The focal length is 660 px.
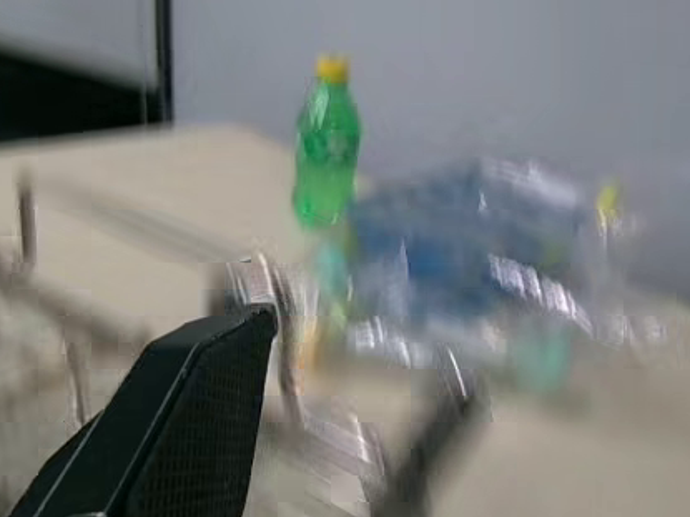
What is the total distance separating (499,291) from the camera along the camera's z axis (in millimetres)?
468

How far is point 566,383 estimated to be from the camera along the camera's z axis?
0.450 meters

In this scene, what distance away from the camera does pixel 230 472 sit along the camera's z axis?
0.081m

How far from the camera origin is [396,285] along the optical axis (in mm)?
459

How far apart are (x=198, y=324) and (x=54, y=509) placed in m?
0.034

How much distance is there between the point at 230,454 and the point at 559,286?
429 millimetres

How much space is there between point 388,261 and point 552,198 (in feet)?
0.634

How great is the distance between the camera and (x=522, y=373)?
0.416 metres

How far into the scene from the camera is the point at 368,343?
43.1 centimetres

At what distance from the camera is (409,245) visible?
494mm

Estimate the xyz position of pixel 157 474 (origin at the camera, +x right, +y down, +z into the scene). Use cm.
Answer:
(-1.8, 2.1, 6.4)

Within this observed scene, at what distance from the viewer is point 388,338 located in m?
0.432

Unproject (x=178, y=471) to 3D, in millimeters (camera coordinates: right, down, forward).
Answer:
(-17, 22, 68)

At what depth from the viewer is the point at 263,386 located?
0.096 m

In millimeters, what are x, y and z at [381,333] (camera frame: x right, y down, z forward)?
(24, 50, 434)

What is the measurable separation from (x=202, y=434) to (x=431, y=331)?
1.210ft
